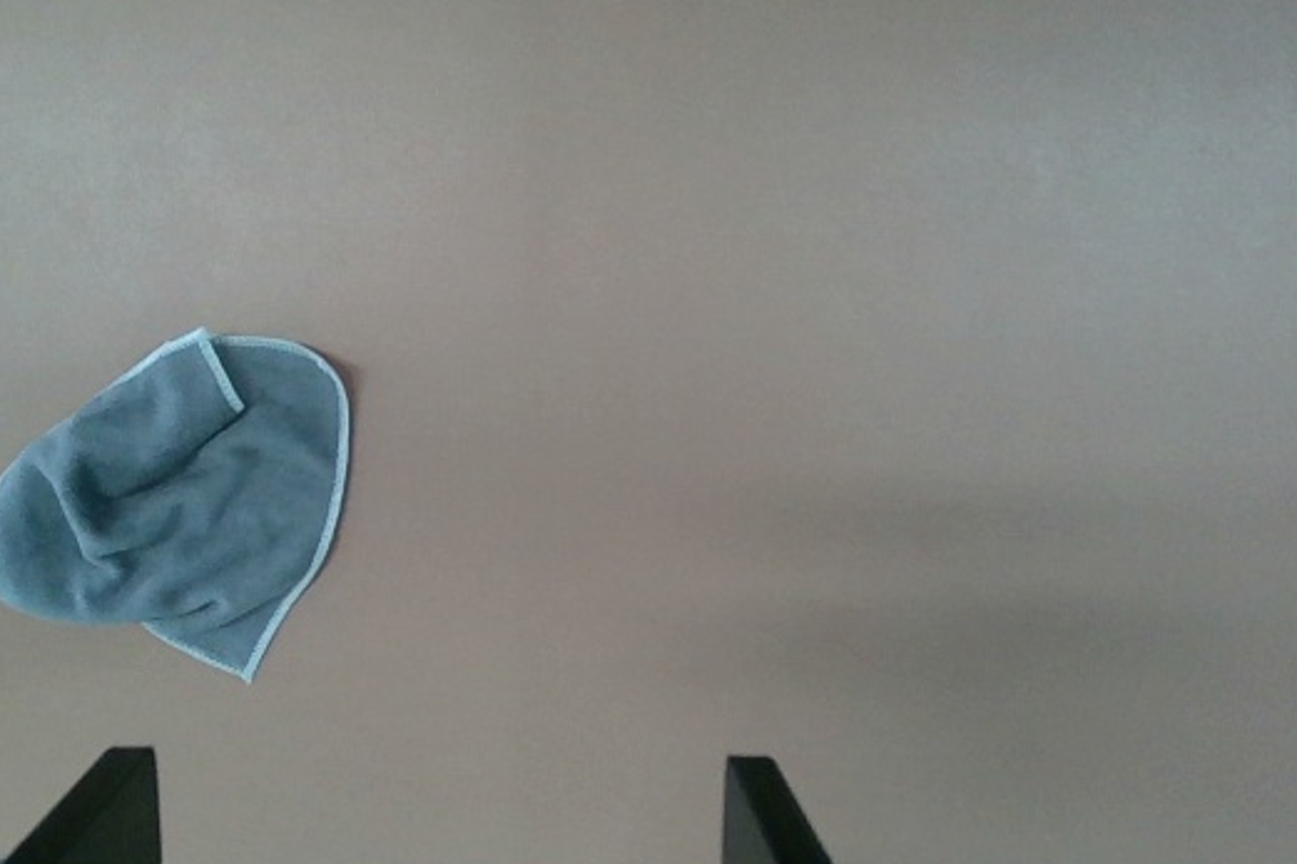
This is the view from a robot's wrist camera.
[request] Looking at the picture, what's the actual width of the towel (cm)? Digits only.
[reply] 18.3
